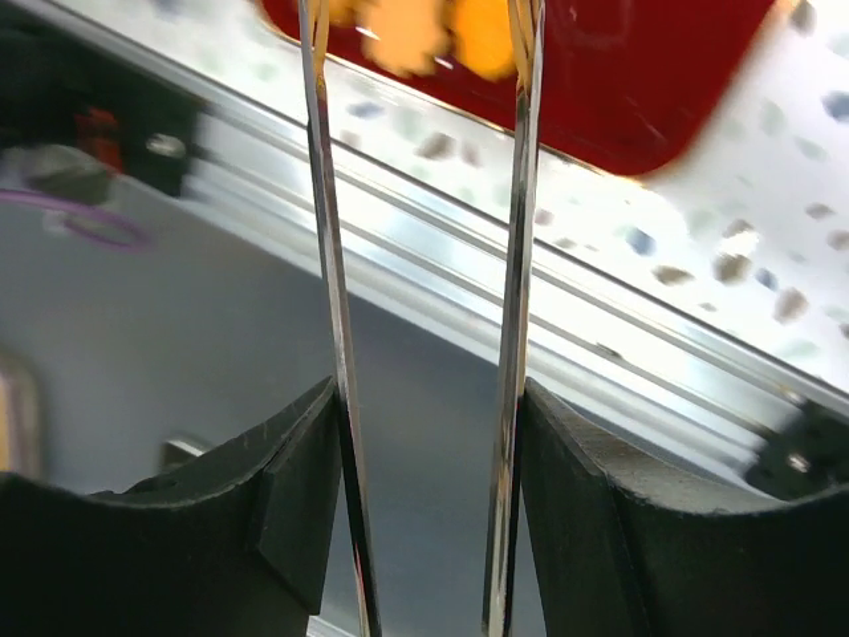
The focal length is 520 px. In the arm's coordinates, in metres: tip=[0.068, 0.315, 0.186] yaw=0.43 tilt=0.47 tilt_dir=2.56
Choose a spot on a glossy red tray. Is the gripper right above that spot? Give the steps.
Glossy red tray: at (638, 72)
Going straight down, the gripper lands at: (513, 221)
Offset right in the image ≈ 0.056 m
Offset up in the image ≈ 0.078 m
Image right, in the arm's axes = (cos(yaw), sin(yaw)) = (cos(0.43), sin(0.43)) = (0.909, 0.417)
Image up, in the arm's axes = (-sin(yaw), cos(yaw)) = (-0.417, 0.909)
Move = offset right × image right + offset up × image up = 0.056 × (0.909, 0.417) + 0.078 × (-0.417, 0.909) = (0.018, 0.094) m
New position = tip + move = (0.068, 0.315) + (0.018, 0.094) = (0.086, 0.409) m
Distance to move = √(0.018² + 0.094²) = 0.096 m
Lined up (within 0.02 m)? 0.096 ≥ 0.02, so no
